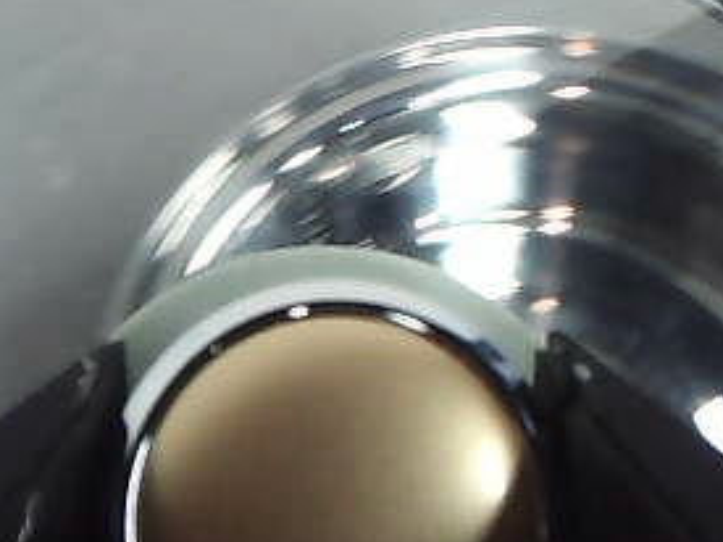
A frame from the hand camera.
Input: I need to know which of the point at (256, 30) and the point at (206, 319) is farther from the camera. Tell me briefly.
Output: Looks like the point at (256, 30).
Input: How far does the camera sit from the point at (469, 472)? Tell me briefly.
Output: Estimated at 11.0 centimeters.
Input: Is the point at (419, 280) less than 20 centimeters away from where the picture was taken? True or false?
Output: true
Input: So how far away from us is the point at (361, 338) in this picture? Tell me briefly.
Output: I'd say 11.2 centimeters.
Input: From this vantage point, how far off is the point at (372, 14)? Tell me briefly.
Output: Close to 18.1 centimeters.
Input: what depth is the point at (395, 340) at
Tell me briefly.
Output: The point at (395, 340) sits about 11.2 centimeters away.
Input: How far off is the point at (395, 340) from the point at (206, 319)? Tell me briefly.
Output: Around 1.9 centimeters.
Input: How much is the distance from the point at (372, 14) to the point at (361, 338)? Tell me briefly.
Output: Approximately 8.3 centimeters.
